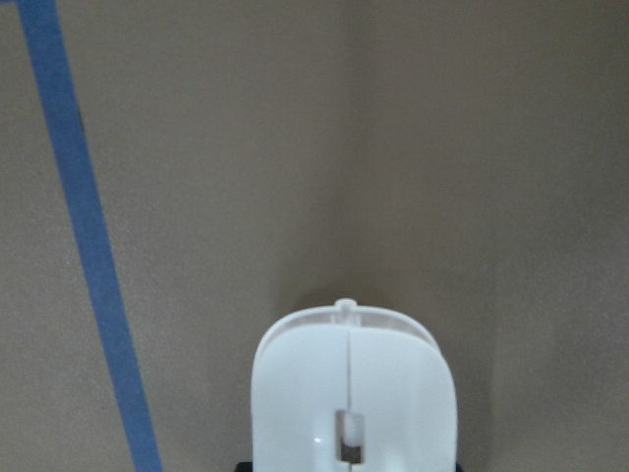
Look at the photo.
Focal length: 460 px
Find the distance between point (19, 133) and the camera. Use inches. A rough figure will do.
Around 5 in.
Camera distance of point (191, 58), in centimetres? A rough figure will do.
12 cm, roughly.
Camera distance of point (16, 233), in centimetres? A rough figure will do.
I'd say 13 cm.
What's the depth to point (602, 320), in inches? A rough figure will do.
5 in from the camera.
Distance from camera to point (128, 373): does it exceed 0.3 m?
No
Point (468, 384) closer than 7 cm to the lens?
No
